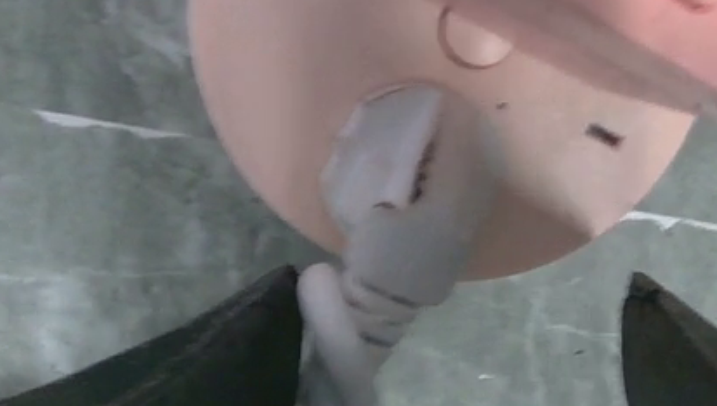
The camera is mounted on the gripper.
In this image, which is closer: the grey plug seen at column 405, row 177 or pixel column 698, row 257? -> the grey plug seen at column 405, row 177
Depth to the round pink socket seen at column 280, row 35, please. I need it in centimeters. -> roughly 12.5 cm
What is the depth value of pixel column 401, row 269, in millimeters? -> roughly 118 mm
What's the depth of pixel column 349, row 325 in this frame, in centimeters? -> roughly 12.5 cm
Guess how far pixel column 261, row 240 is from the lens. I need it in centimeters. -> roughly 17.3 cm
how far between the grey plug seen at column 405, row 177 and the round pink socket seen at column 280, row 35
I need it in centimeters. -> roughly 3.2 cm
